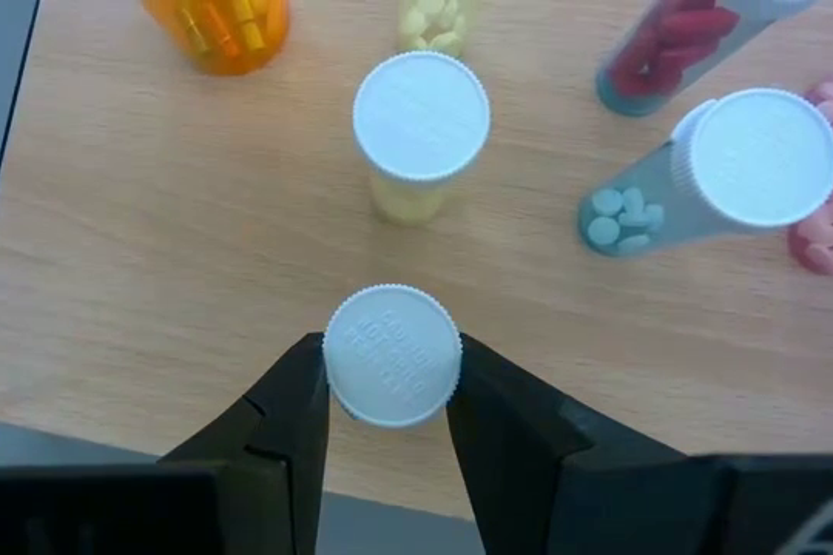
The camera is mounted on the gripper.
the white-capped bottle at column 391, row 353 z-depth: 9.4 centimetres
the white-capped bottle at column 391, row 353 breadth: 2.6 centimetres
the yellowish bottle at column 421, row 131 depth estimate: 9.7 centimetres
